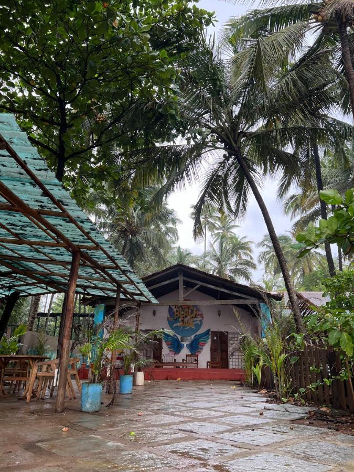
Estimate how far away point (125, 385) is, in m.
7.24
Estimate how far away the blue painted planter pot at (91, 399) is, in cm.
486.3
